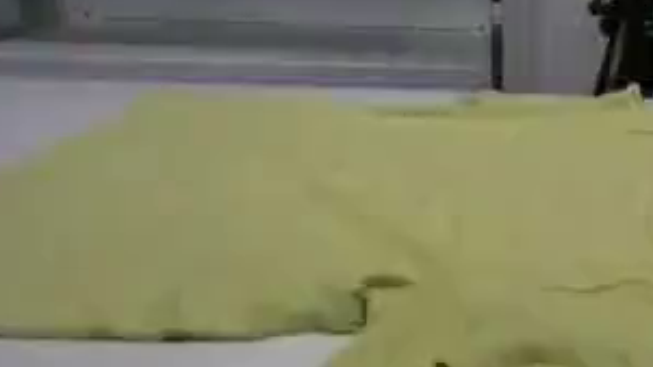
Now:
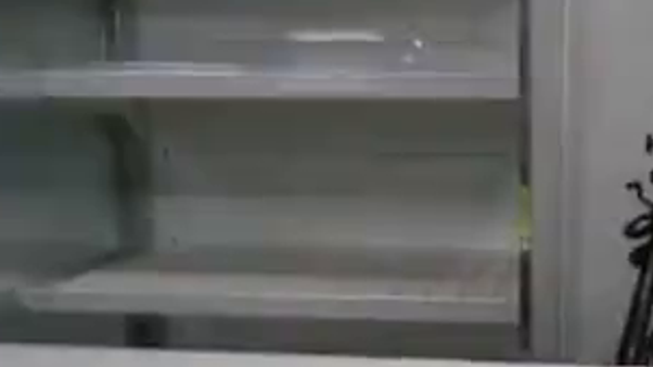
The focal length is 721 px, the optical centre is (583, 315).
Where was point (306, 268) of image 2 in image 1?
[246, 40]
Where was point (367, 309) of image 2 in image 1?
[322, 77]
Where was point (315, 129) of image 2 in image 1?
out of view
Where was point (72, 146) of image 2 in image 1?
out of view
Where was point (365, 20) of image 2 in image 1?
out of view
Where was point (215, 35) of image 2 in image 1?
out of view
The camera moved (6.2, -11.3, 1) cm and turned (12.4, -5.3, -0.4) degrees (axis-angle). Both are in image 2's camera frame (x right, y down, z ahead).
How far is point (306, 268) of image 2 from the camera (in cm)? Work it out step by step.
Match in image 1: (246, 40)
Lens distortion: small
With the camera's turn undone = (246, 40) rotated by (-12.4, 5.3, 0.4) degrees = (341, 212)
Shift in y = 212 - 268 = -56 px
Pixels from centre = 212 - 315 = -103 px
Depth = (focal length × move down - pixels from centre × move ahead) / shift = (721 × (-11.3) - (-103) × 1) / (-56) = (-8147.3 - (-103)) / (-56) = -8044.3 / (-56) = 143.6 cm
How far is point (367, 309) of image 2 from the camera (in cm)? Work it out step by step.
Match in image 1: (322, 77)
Lens distortion: small
With the camera's turn undone = (322, 77) rotated by (-12.4, 5.3, 0.4) degrees = (406, 244)
Shift in y = 244 - 309 = -65 px
Pixels from centre = 244 - 315 = -71 px
Depth = (focal length × move down - pixels from centre × move ahead) / shift = (721 × (-11.3) - (-71) × 1) / (-65) = (-8147.3 - (-71)) / (-65) = -8076.3 / (-65) = 124.3 cm
